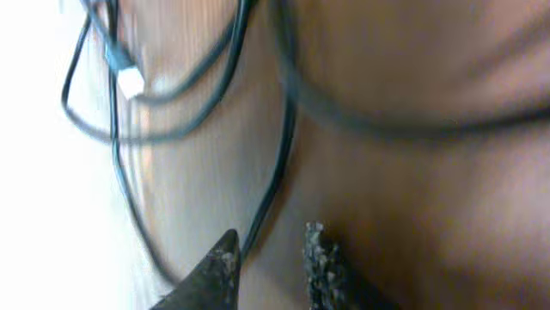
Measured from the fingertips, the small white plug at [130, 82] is 16.5 centimetres away.
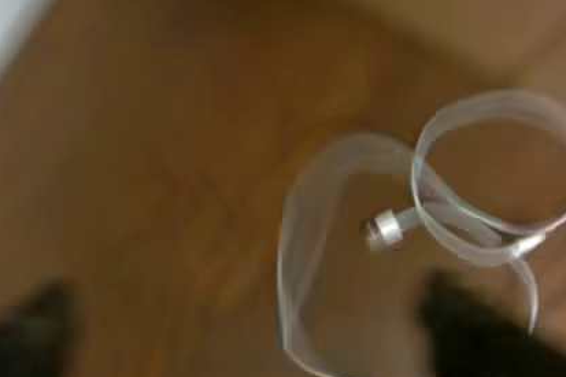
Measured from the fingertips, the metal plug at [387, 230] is 28.2 centimetres away.
